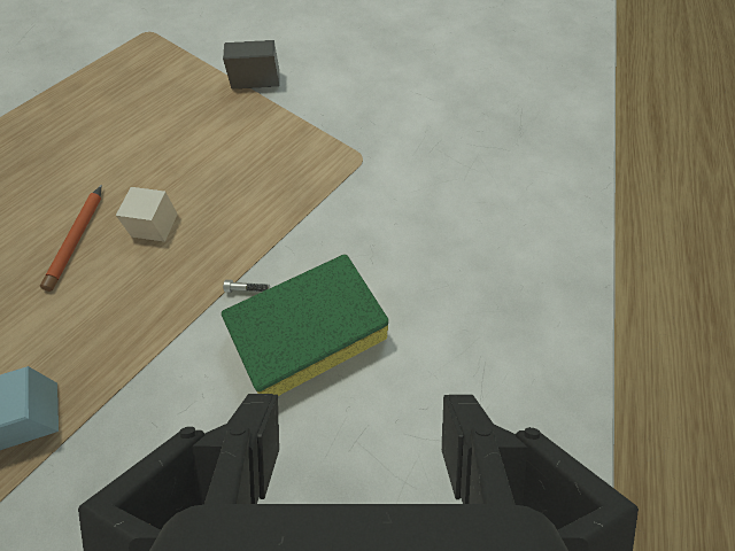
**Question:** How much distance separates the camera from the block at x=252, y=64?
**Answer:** Close to 44.7 cm.

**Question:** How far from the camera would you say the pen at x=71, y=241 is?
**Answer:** 37.0 cm or so.

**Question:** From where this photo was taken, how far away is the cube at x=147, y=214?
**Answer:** It's roughly 35.8 cm from the lens.

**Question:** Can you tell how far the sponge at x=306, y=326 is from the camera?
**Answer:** Looks like 31.2 cm.

